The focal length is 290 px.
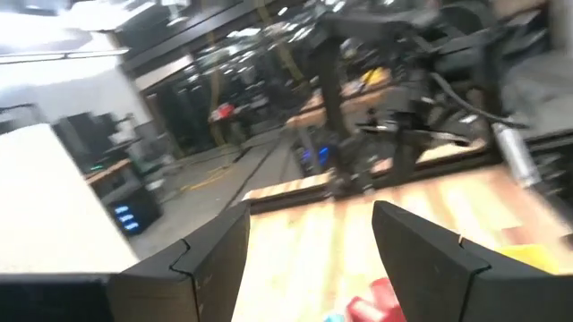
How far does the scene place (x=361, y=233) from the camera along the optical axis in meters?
0.643

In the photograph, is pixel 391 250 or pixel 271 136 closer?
pixel 391 250

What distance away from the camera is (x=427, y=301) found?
2.89 inches

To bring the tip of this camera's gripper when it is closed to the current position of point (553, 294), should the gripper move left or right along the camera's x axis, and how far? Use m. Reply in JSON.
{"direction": "right", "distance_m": 0.029}

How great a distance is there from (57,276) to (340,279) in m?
0.555

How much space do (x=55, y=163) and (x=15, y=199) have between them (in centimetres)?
5.5

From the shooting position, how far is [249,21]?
4.778 m

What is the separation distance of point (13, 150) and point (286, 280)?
1.585ft

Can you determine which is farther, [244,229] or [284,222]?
[284,222]

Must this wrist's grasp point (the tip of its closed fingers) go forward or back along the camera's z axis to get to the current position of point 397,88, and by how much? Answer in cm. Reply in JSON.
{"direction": "forward", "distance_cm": 31.5}

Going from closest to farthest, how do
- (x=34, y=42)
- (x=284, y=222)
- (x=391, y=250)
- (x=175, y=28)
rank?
1. (x=391, y=250)
2. (x=284, y=222)
3. (x=34, y=42)
4. (x=175, y=28)

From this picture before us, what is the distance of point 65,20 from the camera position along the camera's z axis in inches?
160.28

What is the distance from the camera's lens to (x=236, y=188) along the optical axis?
383.0 cm

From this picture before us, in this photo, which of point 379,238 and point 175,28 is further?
point 175,28

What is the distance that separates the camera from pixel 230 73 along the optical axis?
16.591ft

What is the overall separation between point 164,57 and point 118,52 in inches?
32.15

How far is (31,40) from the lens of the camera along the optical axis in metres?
3.963

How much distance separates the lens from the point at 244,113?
5211 millimetres

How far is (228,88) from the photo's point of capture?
16.843ft

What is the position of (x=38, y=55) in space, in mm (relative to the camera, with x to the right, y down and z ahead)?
(-3528, -1535, 4059)

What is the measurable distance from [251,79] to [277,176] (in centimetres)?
225.7

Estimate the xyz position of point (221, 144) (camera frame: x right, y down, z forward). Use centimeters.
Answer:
(-125.3, -37.2, 545.1)

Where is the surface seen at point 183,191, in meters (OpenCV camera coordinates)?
(-1.682, 0.441, 4.629)

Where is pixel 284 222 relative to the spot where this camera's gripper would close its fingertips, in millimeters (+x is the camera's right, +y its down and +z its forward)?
(-22, 144, 709)

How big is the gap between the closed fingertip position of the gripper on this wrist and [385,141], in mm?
398

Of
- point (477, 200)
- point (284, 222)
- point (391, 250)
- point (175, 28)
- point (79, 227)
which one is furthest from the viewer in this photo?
point (175, 28)
